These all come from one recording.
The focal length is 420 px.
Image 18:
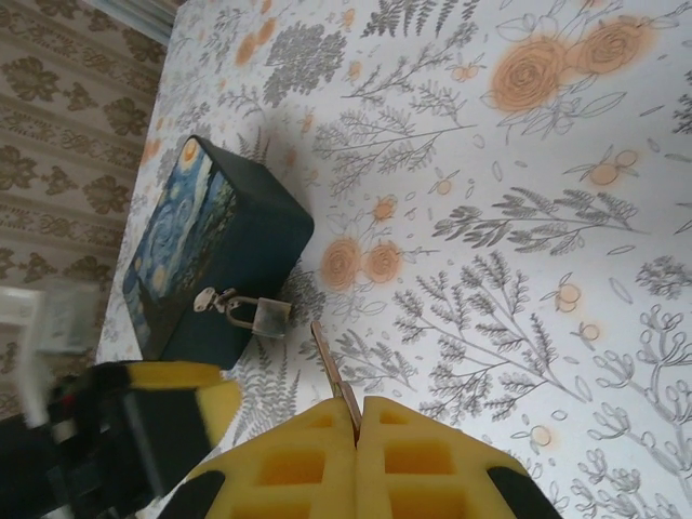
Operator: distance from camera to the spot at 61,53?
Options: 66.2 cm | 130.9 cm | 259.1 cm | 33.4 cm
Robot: 66.2 cm
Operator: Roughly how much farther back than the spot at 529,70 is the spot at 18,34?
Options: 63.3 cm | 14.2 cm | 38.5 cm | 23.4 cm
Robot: 38.5 cm
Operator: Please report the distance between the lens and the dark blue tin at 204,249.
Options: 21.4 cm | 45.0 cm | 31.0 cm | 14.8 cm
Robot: 31.0 cm
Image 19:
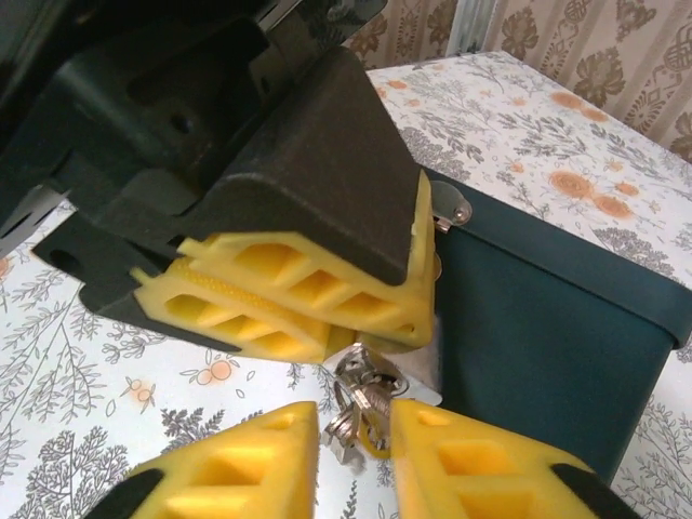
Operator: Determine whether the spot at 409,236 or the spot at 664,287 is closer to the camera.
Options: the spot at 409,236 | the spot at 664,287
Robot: the spot at 409,236
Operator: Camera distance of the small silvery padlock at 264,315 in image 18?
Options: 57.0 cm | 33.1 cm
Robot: 33.1 cm
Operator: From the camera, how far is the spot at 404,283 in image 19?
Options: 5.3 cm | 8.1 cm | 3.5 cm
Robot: 8.1 cm
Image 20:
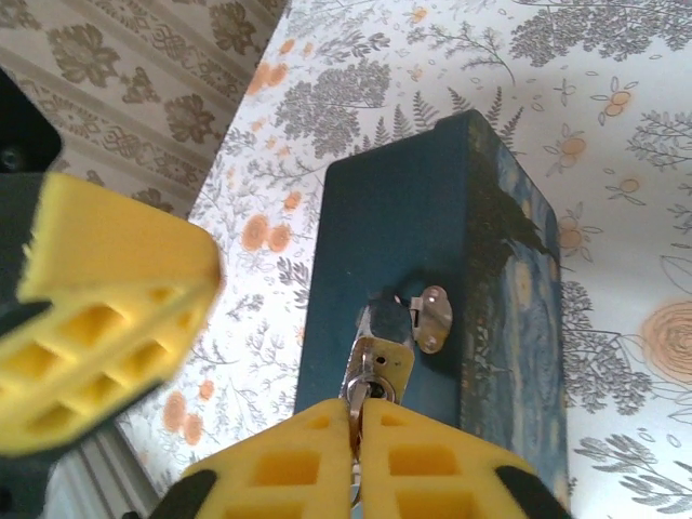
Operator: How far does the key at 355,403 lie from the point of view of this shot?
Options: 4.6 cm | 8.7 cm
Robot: 8.7 cm
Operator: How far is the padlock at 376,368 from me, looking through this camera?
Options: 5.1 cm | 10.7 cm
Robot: 10.7 cm
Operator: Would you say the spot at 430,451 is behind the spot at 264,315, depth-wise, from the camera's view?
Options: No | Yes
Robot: No
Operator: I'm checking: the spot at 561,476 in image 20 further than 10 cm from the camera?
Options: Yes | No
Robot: Yes
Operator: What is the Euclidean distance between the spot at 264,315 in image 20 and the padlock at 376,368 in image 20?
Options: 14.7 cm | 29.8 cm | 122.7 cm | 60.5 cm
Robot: 29.8 cm
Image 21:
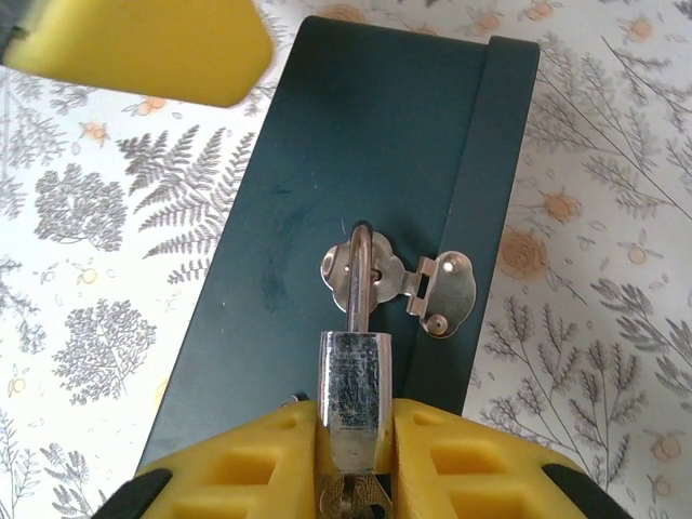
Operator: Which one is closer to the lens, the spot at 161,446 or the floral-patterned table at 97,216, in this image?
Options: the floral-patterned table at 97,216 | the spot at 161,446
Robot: the spot at 161,446
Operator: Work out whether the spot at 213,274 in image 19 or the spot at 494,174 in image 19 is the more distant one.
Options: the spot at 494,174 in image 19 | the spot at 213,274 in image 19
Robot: the spot at 494,174 in image 19
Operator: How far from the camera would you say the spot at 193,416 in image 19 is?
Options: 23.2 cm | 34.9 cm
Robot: 23.2 cm
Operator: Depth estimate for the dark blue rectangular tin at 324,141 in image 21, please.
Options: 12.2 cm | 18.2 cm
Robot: 12.2 cm
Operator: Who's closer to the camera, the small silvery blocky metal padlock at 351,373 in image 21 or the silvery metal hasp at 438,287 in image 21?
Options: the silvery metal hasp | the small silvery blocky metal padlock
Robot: the small silvery blocky metal padlock
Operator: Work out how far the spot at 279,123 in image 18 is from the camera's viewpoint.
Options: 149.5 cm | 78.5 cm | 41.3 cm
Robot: 41.3 cm
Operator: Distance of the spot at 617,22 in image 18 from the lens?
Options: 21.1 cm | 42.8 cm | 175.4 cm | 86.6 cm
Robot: 21.1 cm
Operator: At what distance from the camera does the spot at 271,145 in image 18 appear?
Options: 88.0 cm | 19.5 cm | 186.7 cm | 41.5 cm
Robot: 41.5 cm
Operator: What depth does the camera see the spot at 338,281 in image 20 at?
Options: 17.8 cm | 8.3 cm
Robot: 17.8 cm
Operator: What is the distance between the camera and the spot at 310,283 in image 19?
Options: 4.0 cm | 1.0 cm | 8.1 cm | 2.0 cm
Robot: 8.1 cm
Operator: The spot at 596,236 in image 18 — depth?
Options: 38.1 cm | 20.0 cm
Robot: 20.0 cm
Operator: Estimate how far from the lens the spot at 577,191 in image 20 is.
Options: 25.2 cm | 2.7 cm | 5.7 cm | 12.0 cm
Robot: 25.2 cm
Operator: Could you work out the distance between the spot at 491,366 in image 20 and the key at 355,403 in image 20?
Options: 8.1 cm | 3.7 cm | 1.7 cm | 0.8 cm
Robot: 8.1 cm
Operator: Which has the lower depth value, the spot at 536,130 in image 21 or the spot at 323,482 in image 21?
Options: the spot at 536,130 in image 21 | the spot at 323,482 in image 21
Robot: the spot at 323,482 in image 21
